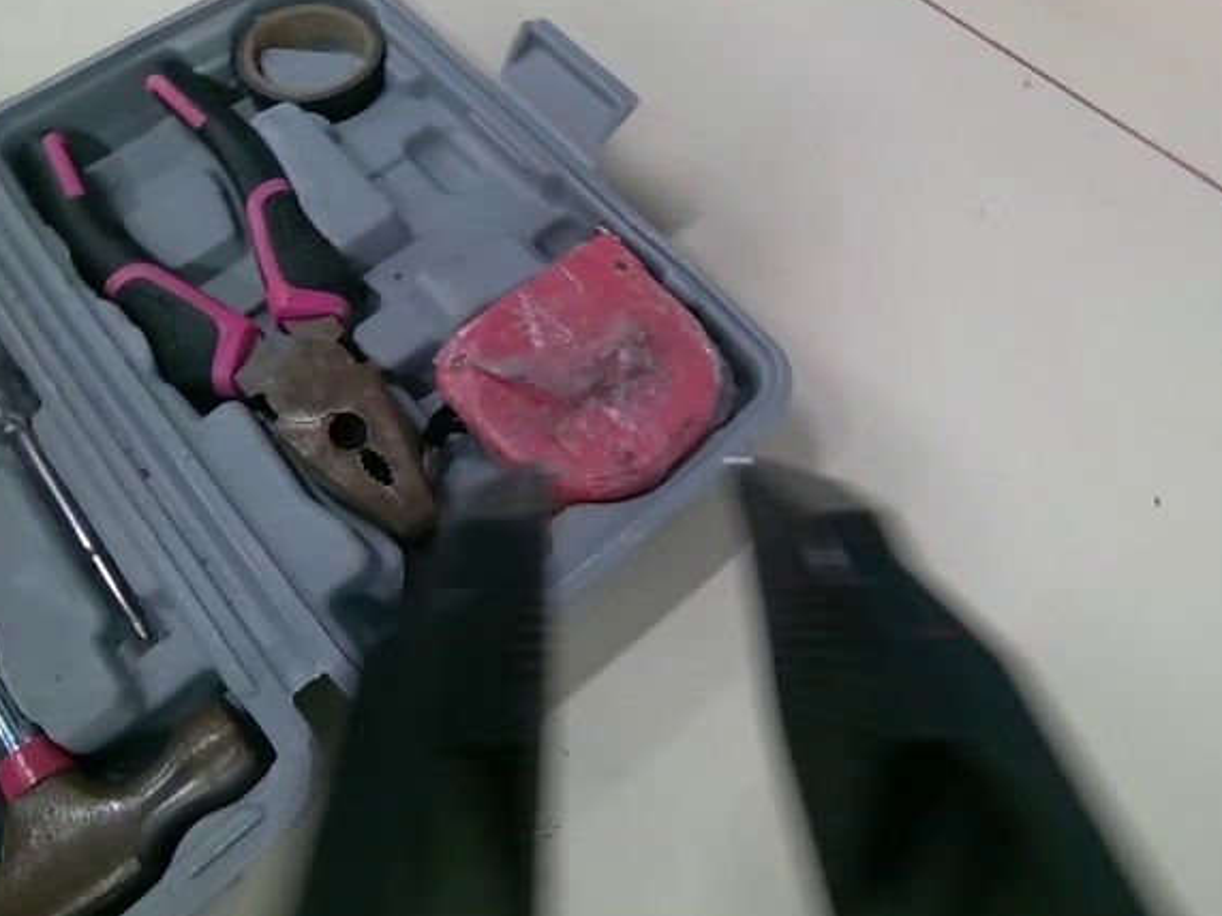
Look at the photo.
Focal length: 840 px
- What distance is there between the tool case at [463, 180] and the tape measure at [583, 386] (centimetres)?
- roughly 7.5 centimetres
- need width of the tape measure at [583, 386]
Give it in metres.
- roughly 0.055 metres
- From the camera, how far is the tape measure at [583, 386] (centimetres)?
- roughly 18.7 centimetres
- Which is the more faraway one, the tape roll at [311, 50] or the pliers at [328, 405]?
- the tape roll
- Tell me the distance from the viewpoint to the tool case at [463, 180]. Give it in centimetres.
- roughly 22.6 centimetres
